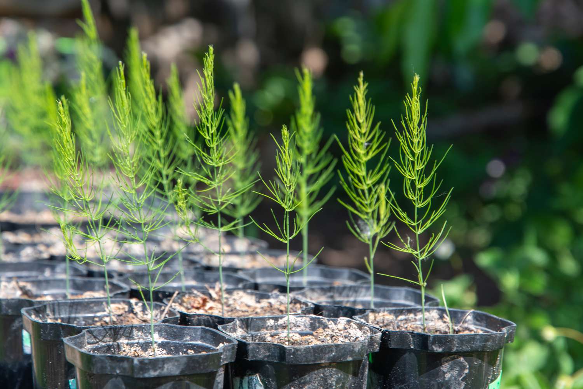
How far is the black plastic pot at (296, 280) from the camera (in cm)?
134.0
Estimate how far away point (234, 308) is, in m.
1.20
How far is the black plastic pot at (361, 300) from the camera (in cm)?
126.9
